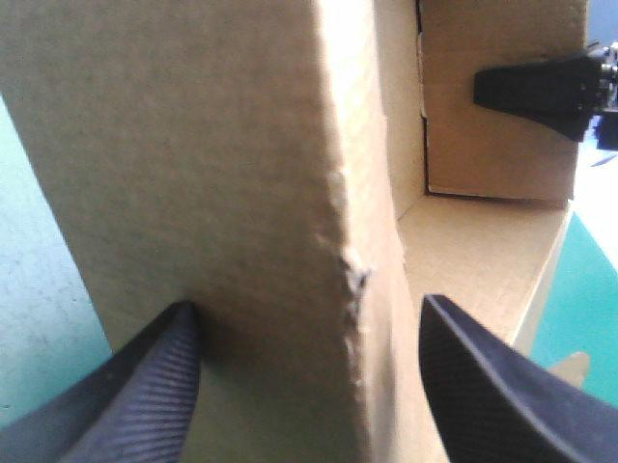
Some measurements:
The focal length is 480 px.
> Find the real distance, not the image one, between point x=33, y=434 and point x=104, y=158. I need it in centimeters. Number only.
6.6
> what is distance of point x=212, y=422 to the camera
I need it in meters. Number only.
0.135
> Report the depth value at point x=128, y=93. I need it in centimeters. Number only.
10.1
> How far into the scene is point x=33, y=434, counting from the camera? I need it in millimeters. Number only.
65
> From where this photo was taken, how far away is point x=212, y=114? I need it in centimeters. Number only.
9.0
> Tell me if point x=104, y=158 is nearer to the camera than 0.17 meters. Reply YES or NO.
YES
